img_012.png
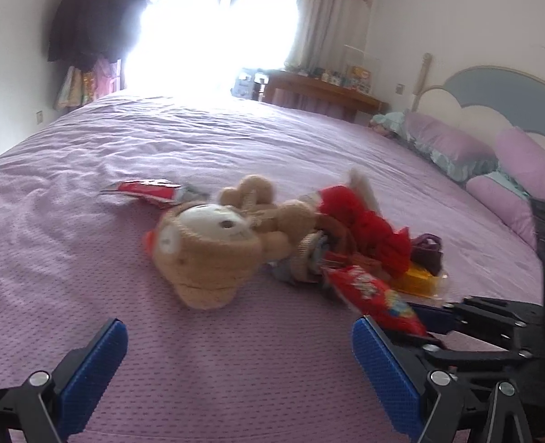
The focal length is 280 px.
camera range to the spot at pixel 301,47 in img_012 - 2.13 meters
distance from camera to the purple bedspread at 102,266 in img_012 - 0.19 meters
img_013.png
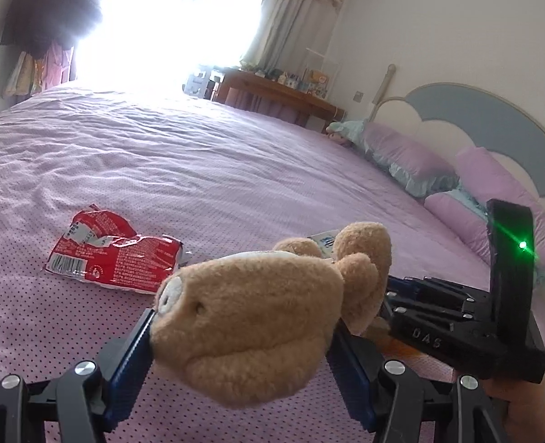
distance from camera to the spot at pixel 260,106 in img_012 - 1.20 meters
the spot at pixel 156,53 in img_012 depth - 2.05 meters
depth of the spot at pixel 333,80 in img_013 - 2.31 meters
